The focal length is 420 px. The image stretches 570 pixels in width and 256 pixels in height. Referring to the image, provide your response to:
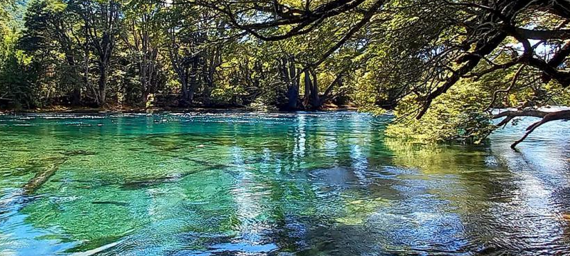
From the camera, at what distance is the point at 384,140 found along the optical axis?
18.5m

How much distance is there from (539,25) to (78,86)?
38.8m

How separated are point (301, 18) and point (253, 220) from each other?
3.18 meters

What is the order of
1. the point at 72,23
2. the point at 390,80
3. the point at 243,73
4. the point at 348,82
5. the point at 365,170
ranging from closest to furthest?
the point at 390,80
the point at 365,170
the point at 348,82
the point at 72,23
the point at 243,73

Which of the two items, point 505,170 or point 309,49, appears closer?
point 309,49

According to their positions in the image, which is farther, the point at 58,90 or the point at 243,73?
the point at 243,73

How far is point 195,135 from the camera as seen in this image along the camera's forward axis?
1929 centimetres

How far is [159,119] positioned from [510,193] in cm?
2487

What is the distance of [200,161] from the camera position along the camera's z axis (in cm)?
1214

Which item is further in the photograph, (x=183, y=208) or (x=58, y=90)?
(x=58, y=90)

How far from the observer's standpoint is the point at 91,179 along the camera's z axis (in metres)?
9.15

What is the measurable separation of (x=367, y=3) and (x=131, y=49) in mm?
38234

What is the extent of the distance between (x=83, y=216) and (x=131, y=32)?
1487 inches

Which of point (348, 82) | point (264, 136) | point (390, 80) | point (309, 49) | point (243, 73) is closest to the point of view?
point (390, 80)

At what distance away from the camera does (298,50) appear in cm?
891

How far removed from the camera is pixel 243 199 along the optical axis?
790cm

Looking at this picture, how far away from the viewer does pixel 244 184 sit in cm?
918

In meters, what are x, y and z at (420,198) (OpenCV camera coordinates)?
(2.43, 1.26, 8.19)

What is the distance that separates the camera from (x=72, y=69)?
36.8m

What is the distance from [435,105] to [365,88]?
818 centimetres

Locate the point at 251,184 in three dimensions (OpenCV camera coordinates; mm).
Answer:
(-802, 1218, 9276)

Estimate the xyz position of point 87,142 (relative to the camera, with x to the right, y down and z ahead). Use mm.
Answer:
(-7809, 569, 15585)

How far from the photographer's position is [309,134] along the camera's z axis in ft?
68.4
